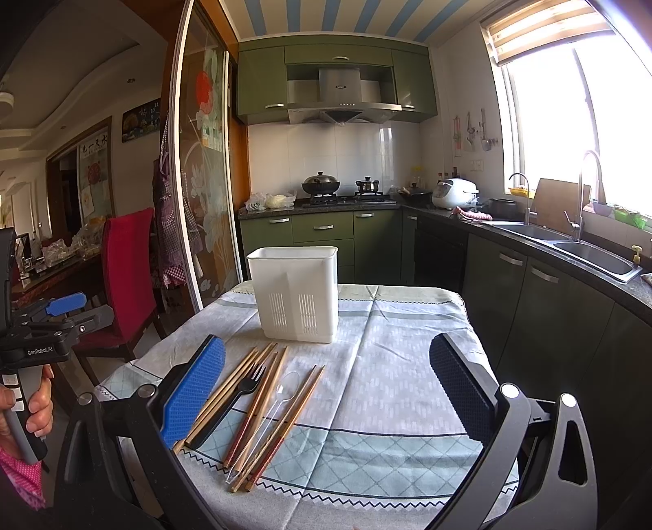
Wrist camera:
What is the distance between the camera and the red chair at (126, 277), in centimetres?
approximately 90.2 centimetres
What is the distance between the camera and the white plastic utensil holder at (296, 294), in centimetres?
approximately 39.9 centimetres
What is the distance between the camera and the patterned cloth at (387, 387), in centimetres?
approximately 31.3 centimetres
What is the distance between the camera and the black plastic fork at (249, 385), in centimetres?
approximately 32.9 centimetres
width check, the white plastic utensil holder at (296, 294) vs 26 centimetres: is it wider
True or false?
false
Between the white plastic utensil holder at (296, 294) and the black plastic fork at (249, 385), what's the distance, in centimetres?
approximately 16.1 centimetres
